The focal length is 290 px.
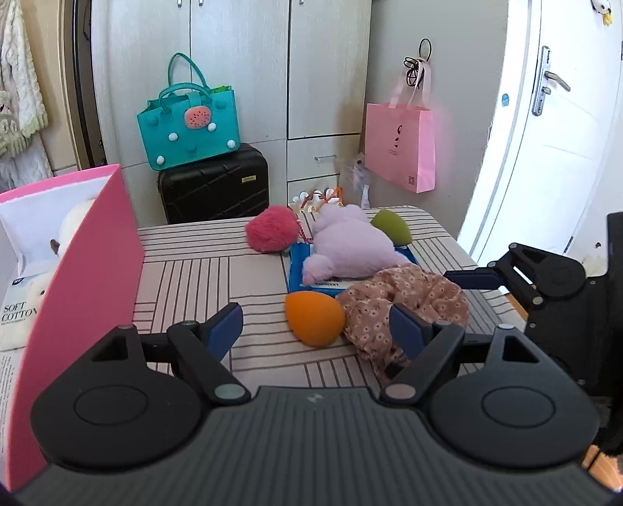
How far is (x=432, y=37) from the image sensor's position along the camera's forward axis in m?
0.691

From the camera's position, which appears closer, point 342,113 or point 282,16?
point 282,16

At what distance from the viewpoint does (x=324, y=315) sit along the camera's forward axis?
209 millimetres

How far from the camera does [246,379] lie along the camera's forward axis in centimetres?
19.1

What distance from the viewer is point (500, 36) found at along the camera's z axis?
46.8cm

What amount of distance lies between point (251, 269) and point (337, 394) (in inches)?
9.35

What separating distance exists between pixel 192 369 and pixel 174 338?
0.074 feet

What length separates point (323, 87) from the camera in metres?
1.024

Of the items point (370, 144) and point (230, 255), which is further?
point (370, 144)

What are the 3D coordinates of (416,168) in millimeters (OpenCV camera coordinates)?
(311, -216, 821)

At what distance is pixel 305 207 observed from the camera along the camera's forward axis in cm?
121.6

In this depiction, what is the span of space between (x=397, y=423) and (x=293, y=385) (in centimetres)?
16.1

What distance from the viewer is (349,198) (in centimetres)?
126.4

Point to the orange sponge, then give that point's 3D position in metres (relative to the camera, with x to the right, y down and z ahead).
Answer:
(314, 318), at (0.001, 0.057, 0.208)

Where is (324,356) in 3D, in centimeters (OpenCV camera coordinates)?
(0.9, 8.9, 21.1)

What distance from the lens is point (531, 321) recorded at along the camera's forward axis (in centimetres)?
14.2

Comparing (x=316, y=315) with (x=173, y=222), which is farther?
(x=173, y=222)

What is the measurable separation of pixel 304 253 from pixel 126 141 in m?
0.906
